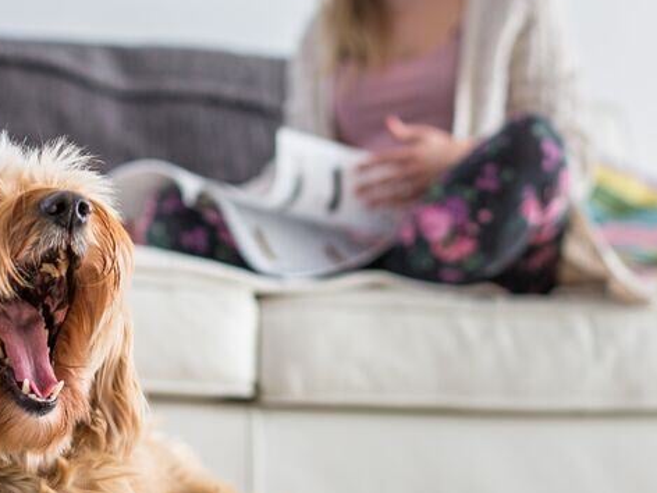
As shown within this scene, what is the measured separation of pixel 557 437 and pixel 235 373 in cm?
55

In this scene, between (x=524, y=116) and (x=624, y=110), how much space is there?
67.0 inches

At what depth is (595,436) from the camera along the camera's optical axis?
7.35ft

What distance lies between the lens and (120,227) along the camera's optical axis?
4.01 feet

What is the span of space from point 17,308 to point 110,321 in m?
0.08

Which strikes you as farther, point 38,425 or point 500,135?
point 500,135

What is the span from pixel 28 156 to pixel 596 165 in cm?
178

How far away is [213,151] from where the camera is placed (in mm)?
3002

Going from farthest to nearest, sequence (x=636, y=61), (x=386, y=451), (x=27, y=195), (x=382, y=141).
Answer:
1. (x=636, y=61)
2. (x=382, y=141)
3. (x=386, y=451)
4. (x=27, y=195)

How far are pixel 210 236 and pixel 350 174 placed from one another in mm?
271

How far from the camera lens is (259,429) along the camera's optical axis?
209 centimetres

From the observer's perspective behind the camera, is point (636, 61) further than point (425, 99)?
Yes

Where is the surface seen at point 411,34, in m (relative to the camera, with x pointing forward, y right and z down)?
(2.74, 0.17, -0.43)

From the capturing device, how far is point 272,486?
6.82 ft

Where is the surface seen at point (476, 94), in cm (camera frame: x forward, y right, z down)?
(256, 28, -29)

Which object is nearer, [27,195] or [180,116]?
[27,195]

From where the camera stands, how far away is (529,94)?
2593 mm

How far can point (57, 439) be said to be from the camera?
122 centimetres

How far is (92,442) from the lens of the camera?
129 centimetres

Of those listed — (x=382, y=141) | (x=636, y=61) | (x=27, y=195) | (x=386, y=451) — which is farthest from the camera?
(x=636, y=61)

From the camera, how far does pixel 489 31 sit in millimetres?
2572

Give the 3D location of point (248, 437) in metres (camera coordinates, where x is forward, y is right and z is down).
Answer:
(2.07, -0.12, 0.29)

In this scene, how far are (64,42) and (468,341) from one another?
1320 millimetres
